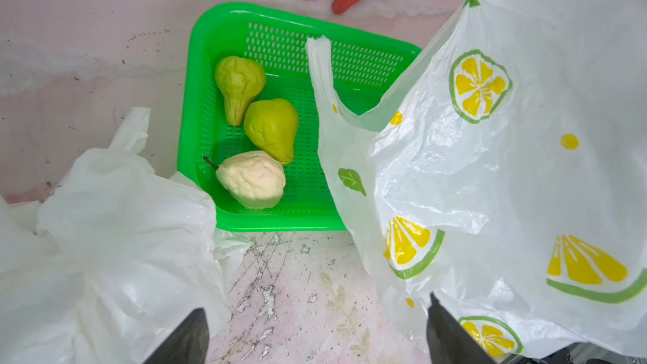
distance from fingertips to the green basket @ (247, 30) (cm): 37
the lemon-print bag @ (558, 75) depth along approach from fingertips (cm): 15
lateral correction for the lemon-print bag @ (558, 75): right
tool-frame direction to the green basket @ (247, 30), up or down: up
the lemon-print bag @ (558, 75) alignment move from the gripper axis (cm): 17 right and 4 up
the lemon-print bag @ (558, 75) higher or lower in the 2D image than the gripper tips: higher
